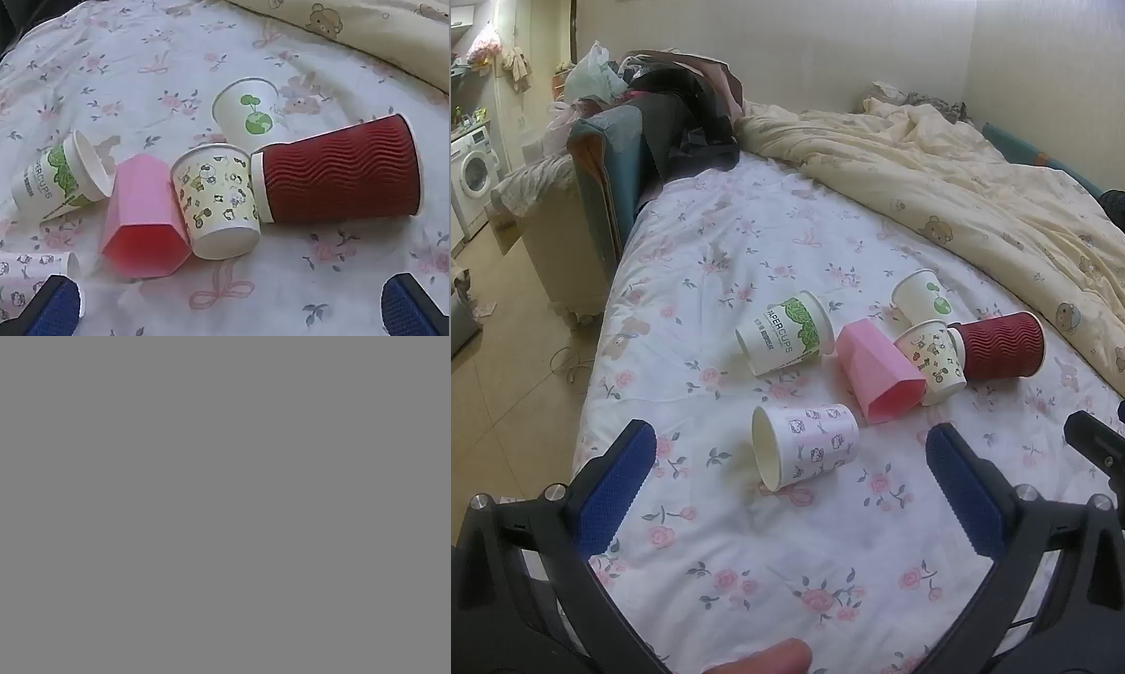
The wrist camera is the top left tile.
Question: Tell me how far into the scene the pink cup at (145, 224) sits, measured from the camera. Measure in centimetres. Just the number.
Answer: 26.8

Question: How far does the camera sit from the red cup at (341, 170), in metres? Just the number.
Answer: 0.280

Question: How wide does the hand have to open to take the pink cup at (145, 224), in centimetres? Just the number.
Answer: 5.9

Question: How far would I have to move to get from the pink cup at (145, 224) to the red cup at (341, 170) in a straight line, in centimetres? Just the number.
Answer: 14.7

